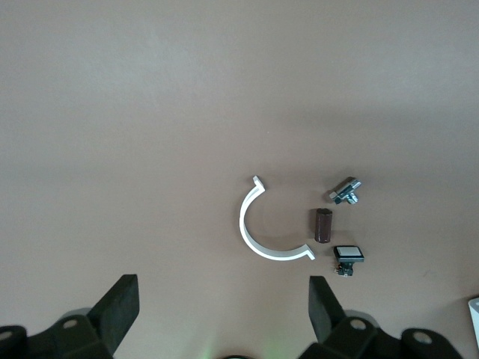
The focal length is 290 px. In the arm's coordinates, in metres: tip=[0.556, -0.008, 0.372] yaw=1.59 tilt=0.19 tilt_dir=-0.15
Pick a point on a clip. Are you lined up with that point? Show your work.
Clip: pixel (260, 248)
Where the gripper would land: (242, 159)
Offset right in the image ~ 0.031 m
Offset up in the image ~ -0.176 m
Image right, in the arm's axes = (cos(yaw), sin(yaw)) = (cos(1.59), sin(1.59)) = (-0.019, 1.000)
Image up, in the arm's axes = (-sin(yaw), cos(yaw)) = (-1.000, -0.019)
Move = offset right * image right + offset up * image up = 0.031 * (-0.019, 1.000) + (-0.176) * (-1.000, -0.019) = (0.175, 0.034) m
Goal = tip + move = (0.556, -0.008) + (0.175, 0.034) = (0.731, 0.026) m
Length of the move = sqrt(0.175**2 + 0.034**2) = 0.178 m
Lined up (within 0.02 m)? 0.178 >= 0.02, so no
